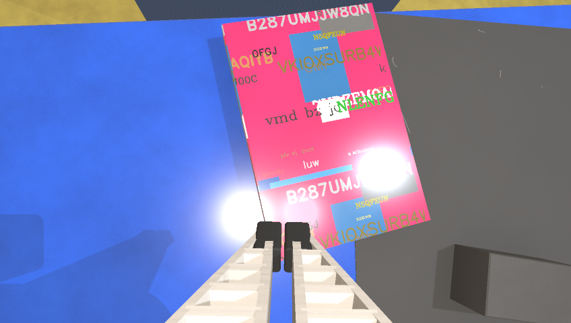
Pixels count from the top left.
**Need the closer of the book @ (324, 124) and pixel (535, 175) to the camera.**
the book @ (324, 124)

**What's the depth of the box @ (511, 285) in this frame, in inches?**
8 inches

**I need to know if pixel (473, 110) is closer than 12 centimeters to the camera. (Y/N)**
N

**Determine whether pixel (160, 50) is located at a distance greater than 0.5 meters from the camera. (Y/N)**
N

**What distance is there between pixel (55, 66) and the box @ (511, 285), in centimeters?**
36 centimeters

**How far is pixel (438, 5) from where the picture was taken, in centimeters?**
102 centimeters

